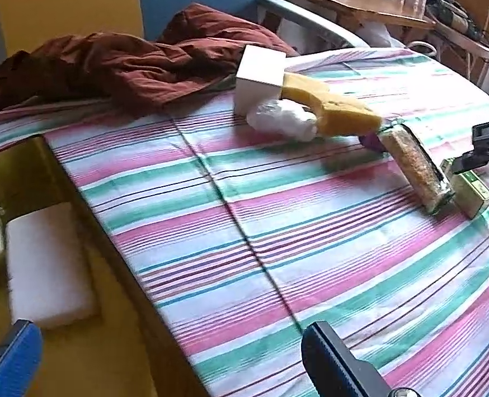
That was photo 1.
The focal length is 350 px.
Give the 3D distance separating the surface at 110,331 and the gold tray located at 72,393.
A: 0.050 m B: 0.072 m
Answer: A
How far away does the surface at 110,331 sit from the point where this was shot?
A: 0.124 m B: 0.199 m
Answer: B
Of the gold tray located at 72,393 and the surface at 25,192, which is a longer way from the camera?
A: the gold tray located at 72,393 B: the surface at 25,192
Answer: B
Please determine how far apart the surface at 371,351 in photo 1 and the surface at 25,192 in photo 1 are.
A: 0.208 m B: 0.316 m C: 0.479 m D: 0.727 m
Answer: B
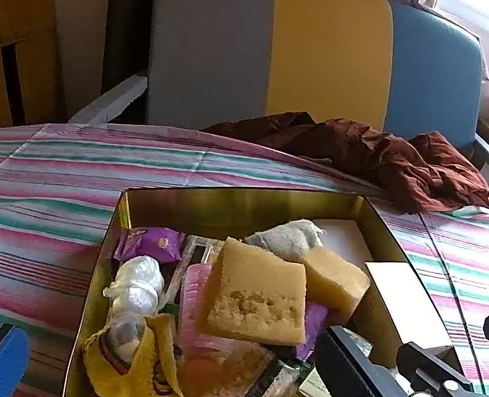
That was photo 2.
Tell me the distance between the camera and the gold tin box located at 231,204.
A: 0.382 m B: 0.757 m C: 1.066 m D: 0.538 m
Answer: A
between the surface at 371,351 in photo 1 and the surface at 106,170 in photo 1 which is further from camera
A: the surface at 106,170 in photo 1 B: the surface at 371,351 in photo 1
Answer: A
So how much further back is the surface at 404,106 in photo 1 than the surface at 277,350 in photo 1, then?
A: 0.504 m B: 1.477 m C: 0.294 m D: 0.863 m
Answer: C
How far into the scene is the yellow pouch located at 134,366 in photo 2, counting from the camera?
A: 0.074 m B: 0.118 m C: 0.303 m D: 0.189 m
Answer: D
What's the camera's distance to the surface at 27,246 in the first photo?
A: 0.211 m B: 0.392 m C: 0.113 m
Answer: A
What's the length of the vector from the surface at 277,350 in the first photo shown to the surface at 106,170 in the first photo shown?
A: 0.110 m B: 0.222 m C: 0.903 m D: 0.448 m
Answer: B
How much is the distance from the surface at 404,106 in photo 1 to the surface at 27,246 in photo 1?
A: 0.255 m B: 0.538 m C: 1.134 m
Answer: B
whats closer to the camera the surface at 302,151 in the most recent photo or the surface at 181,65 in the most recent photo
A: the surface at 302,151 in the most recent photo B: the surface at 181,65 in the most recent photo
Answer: A
